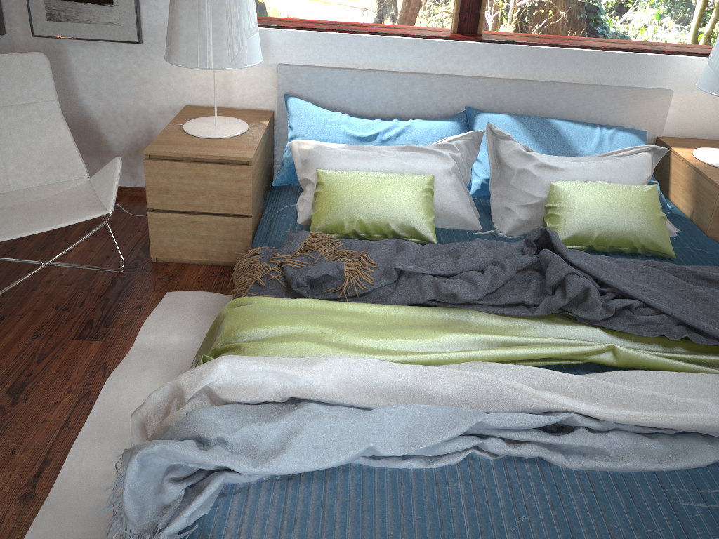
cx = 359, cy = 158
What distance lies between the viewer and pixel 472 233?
2.39 m

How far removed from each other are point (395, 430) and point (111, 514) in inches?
29.4

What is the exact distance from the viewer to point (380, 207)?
224cm

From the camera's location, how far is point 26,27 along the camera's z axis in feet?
9.36

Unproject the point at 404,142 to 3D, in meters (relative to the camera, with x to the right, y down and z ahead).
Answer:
(0.20, -0.07, 2.70)

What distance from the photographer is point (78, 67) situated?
2.92m

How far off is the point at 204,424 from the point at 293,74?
72.6 inches

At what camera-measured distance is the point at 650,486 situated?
136 cm

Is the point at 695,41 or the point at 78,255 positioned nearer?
the point at 78,255

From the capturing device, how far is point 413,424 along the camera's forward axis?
1412 mm

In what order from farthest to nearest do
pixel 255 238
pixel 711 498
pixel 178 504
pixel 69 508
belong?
pixel 255 238, pixel 69 508, pixel 711 498, pixel 178 504

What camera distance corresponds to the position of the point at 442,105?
2932mm

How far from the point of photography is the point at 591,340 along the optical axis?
5.66 ft

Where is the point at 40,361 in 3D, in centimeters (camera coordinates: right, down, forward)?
(-105, 67, 201)

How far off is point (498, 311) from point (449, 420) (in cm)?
44

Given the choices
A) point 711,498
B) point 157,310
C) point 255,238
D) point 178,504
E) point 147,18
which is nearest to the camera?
point 178,504

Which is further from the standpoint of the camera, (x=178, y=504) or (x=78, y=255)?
(x=78, y=255)

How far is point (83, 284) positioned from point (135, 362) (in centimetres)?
57

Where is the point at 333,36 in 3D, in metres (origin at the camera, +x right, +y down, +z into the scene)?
(-0.12, -0.57, 2.85)

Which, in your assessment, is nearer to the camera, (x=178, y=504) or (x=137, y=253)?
(x=178, y=504)

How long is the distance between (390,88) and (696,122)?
1507 millimetres

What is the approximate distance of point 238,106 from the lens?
2.98m

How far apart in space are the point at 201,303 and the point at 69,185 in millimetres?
793
